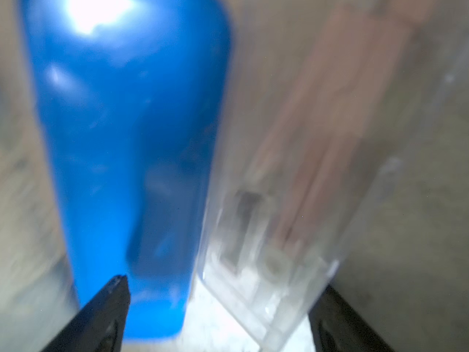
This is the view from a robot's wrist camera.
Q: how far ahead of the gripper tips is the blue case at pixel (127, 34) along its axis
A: 1.0 centimeters
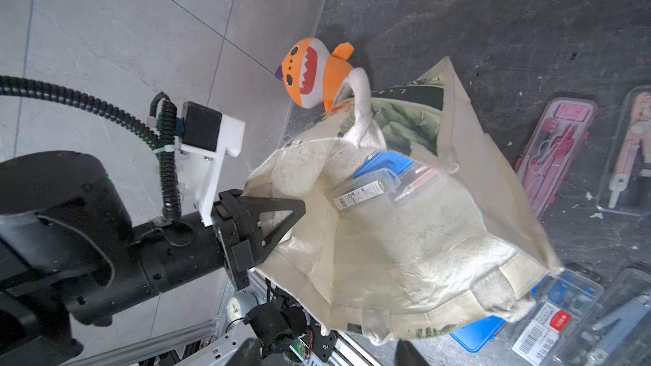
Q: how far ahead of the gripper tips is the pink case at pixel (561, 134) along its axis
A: 27.9 centimeters
